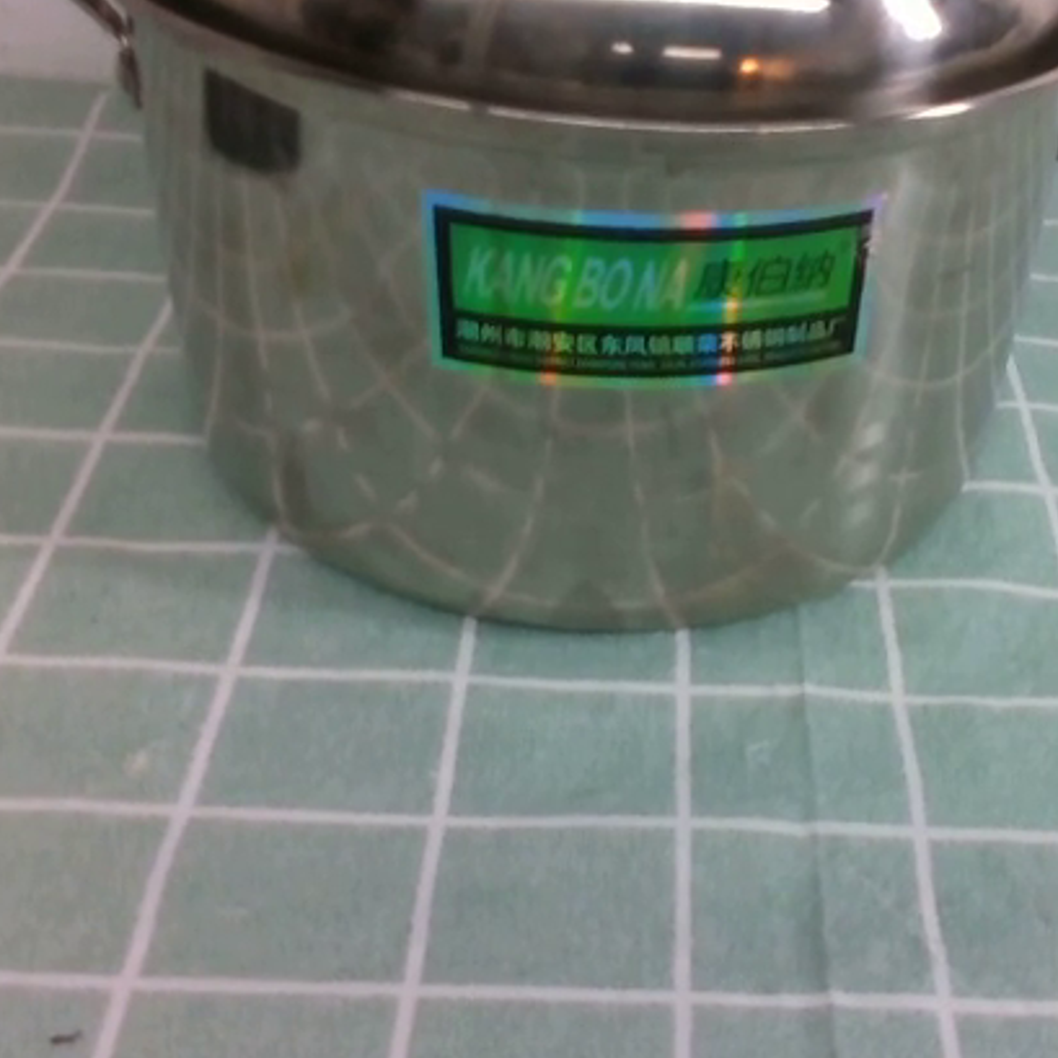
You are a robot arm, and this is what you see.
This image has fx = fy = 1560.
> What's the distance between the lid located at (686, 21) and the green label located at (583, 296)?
5.3 cm.
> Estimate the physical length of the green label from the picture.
8.5 cm.
